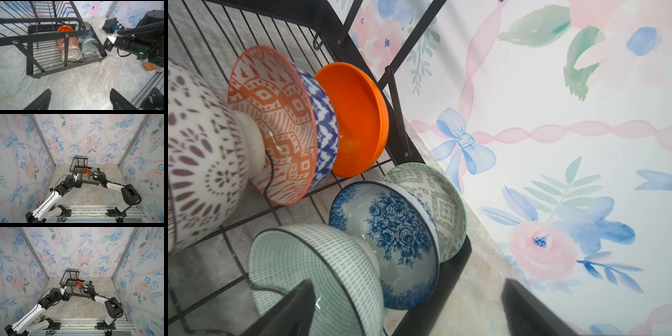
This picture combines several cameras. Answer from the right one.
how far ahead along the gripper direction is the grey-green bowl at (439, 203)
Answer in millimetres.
144 millimeters
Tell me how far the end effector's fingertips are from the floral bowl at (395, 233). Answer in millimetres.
140 millimeters
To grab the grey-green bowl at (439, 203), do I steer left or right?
Right
